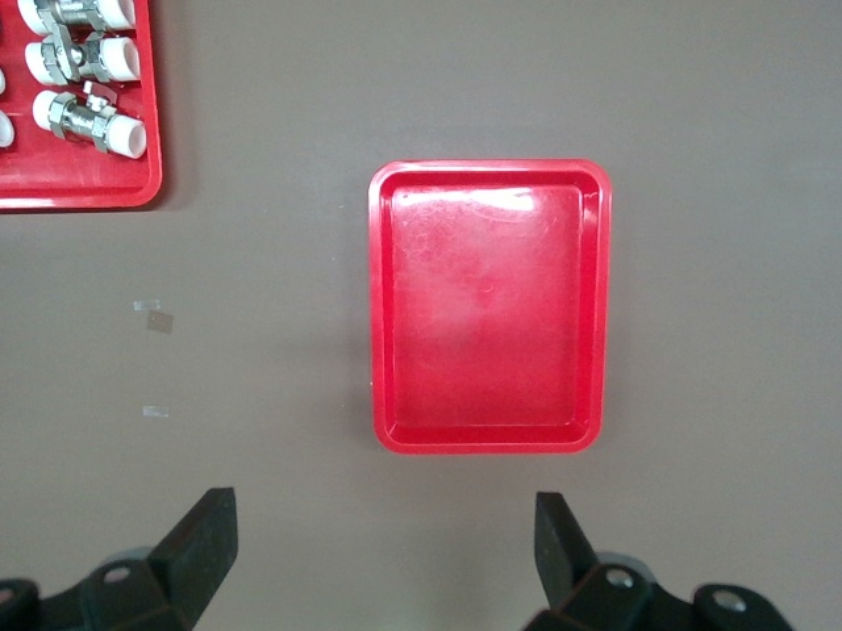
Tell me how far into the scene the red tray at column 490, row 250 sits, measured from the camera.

58.9cm

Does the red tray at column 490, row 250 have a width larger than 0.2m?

Yes

